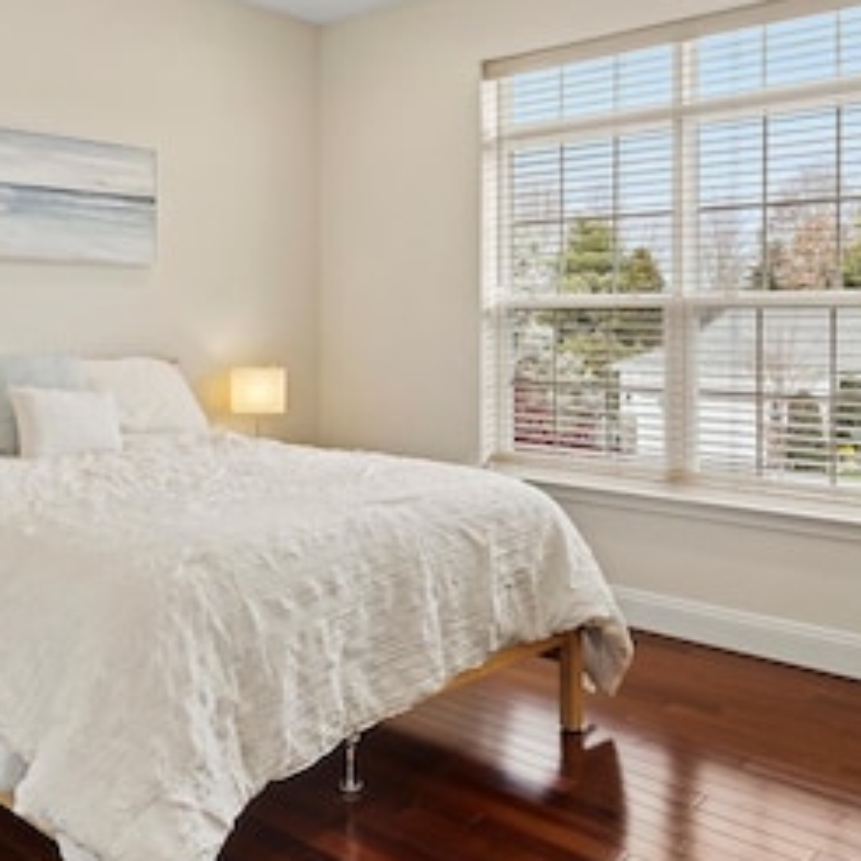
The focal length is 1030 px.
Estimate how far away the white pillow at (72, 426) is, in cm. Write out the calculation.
Endpoints: (15, 422), (120, 422)
Physical size: about 34.9 cm
Size in pixels = 120 - 15 = 105 px
Depth = focal length * physical size / size in pixels = 1030 * 34.9 / 105 = 342.4 cm
